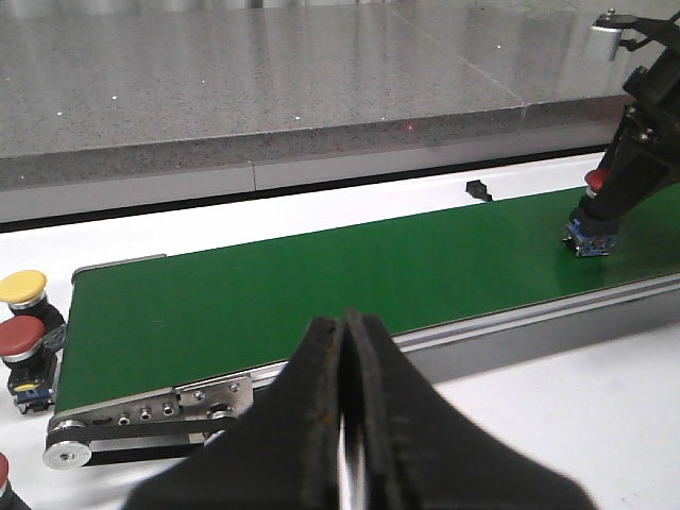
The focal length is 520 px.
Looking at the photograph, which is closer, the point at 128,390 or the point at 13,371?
the point at 128,390

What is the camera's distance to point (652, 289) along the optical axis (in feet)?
1.534

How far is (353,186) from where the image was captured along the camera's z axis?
2.367 feet

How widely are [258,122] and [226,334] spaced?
329 millimetres

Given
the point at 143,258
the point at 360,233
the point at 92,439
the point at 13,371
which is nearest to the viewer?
the point at 92,439

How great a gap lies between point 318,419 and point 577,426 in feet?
1.359

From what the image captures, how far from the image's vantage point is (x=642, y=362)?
47.0cm

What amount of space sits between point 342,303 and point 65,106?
1.612 feet

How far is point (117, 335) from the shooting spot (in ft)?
1.315

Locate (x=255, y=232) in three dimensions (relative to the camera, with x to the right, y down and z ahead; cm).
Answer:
(-10.3, 0.1, 62.6)

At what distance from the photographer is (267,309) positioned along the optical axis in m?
0.426

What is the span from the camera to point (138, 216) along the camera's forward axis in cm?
64.9

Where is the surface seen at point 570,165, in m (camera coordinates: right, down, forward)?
(0.334, -0.097, 0.765)

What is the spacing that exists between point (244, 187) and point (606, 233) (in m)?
0.423

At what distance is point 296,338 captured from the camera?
1.322 ft

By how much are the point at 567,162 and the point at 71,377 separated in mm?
694

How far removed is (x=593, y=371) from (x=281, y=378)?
1.477 feet

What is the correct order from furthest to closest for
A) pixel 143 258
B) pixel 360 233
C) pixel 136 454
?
1. pixel 360 233
2. pixel 143 258
3. pixel 136 454

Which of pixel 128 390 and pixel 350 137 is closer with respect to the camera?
pixel 128 390

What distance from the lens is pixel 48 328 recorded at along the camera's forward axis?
462 mm

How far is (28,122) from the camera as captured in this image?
64.2 centimetres

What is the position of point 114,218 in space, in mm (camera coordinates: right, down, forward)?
(-283, -16, 655)

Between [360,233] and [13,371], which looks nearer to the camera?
[13,371]
